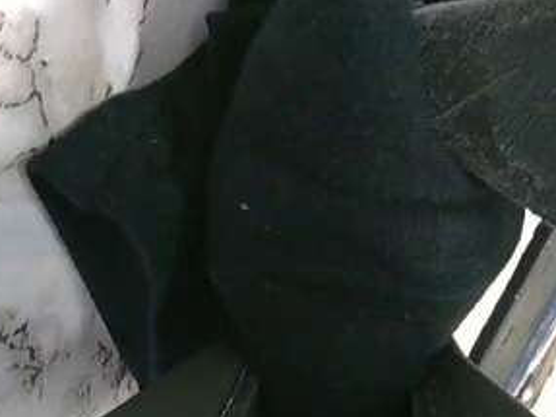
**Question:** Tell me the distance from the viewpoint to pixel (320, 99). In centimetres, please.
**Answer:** 9.1 cm

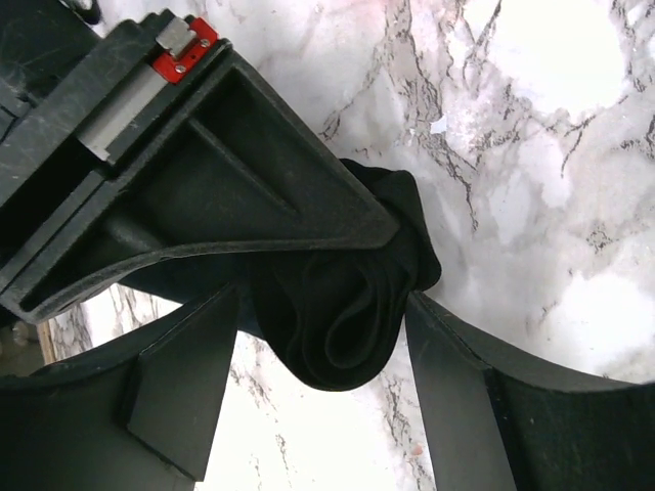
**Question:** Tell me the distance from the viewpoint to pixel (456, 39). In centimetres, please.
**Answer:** 15.5 cm

